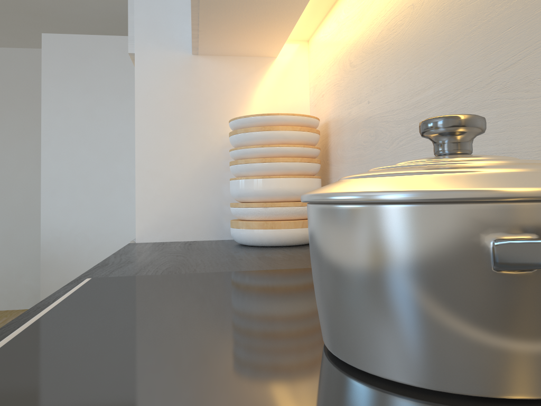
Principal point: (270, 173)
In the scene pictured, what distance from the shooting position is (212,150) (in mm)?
1512

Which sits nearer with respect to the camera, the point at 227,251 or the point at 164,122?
the point at 227,251

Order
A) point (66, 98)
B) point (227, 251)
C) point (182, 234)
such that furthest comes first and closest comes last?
point (66, 98) > point (182, 234) > point (227, 251)

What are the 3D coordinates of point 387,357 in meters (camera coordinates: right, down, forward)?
(0.08, 0.12, 0.31)

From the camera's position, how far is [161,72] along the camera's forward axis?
1.50 meters

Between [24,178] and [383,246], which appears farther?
[24,178]

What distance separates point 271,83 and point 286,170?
43 cm

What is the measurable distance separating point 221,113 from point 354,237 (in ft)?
4.08

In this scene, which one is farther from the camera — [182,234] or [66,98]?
[66,98]

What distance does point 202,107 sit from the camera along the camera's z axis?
4.97 ft

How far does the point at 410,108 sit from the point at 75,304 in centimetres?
63

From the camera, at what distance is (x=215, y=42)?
1.40 m

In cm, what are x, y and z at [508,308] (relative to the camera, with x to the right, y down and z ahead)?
(14, 8, 28)

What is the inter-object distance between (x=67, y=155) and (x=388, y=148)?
3.24m

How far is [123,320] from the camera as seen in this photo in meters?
0.50

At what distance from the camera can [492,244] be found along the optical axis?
0.27 meters

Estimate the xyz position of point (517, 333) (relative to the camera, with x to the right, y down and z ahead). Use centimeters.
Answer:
(15, 9, 28)

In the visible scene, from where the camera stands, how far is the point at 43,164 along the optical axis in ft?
11.8

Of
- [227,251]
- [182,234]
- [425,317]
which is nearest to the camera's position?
[425,317]

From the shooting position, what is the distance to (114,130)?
12.1 ft

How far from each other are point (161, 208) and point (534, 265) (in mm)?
1319

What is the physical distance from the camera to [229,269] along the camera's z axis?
87 cm

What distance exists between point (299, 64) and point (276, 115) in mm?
401
